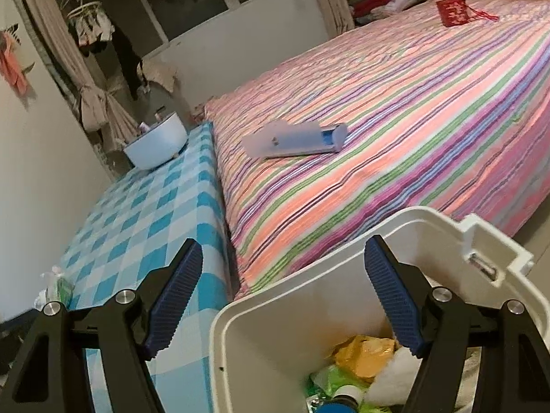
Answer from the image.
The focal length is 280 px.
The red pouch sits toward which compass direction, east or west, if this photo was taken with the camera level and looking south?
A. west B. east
A.

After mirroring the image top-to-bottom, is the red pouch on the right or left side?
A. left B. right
B.

